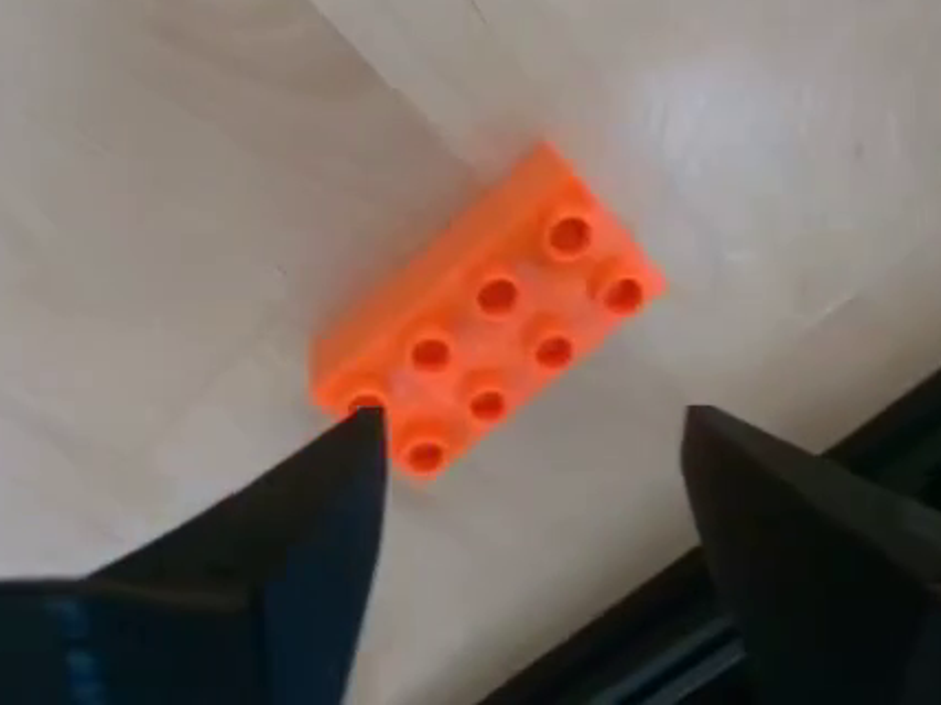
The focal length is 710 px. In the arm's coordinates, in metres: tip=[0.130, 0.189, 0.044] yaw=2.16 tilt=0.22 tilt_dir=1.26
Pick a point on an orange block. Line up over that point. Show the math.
Orange block: pixel (485, 338)
Where the gripper would land: (496, 317)
Gap right in the picture ≈ -0.001 m
Gap up in the picture ≈ -0.005 m
Picture right, in the arm's axes = (cos(yaw), sin(yaw)) = (cos(2.16), sin(2.16)) = (-0.556, 0.831)
Picture up, in the arm's axes = (-sin(yaw), cos(yaw)) = (-0.831, -0.556)
Move = gap right × picture right + gap up × picture up = -0.001 × (-0.556, 0.831) + (-0.005) × (-0.831, -0.556) = (0.005, 0.002) m
Target = tip + move = (0.130, 0.189) + (0.005, 0.002) = (0.135, 0.191) m
Length of the move = √(0.005² + 0.002²) = 0.005 m
Lined up already (within 0.02 m)? 0.005 < 0.02, so yes
